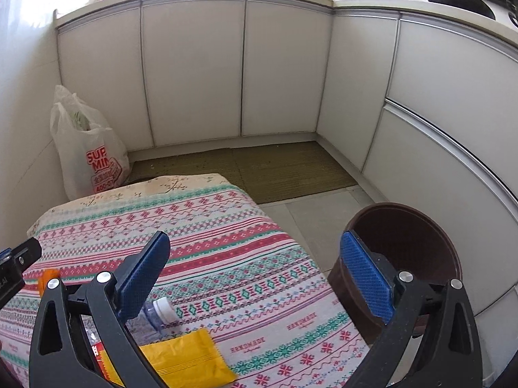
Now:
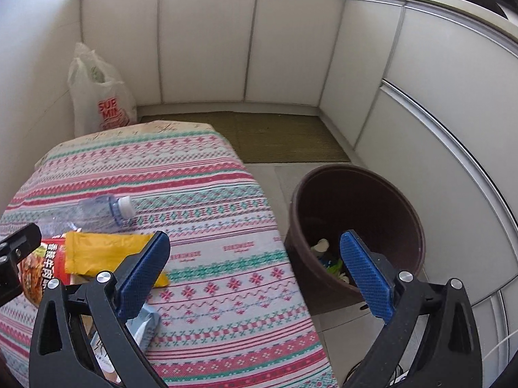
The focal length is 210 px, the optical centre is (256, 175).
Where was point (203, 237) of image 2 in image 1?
[262, 321]
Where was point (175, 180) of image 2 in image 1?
[206, 256]
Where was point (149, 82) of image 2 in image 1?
[138, 125]
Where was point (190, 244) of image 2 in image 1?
[250, 332]
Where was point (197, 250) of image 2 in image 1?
[259, 337]
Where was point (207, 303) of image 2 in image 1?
[284, 385]
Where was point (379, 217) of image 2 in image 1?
[410, 245]
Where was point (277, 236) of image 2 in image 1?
[335, 298]
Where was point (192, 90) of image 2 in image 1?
[185, 130]
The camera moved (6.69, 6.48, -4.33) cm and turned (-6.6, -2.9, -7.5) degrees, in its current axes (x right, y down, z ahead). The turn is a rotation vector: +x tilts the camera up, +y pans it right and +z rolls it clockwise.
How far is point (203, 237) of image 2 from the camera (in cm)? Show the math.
Same point in image 1: (262, 321)
Lens distortion: too large to triangulate
Estimated depth ≈ 26.4 cm
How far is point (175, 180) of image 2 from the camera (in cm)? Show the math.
Same point in image 1: (206, 256)
Lens distortion: too large to triangulate
Estimated depth ≈ 33.9 cm
